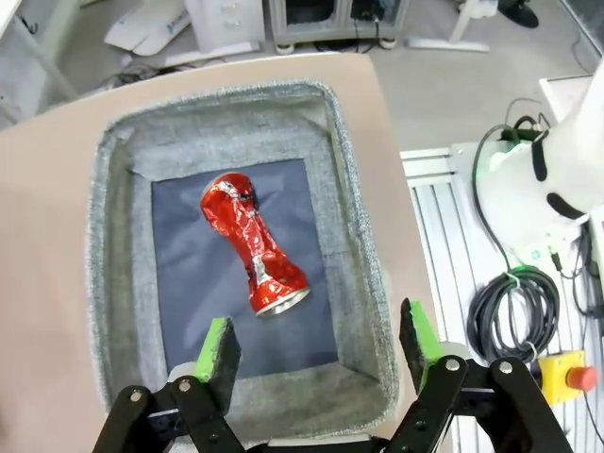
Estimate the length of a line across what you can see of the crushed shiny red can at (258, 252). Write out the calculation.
Actual size: about 12.7 cm
Edge pixels: (219, 177), (287, 308)
Size in the image = sqrt((287 - 219)^2 + (308 - 177)^2) = 148 px
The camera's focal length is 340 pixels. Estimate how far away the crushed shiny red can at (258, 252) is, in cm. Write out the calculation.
Depth = focal length * actual size / size in the image = 340 * 12.7 / 148 = 29.2 cm
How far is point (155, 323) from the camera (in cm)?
29.5
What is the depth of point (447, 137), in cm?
132.5
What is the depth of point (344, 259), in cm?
31.2
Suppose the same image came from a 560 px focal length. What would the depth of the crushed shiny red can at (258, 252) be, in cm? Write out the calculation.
Depth = focal length * actual size / size in the image = 560 * 12.7 / 148 = 48.1 cm
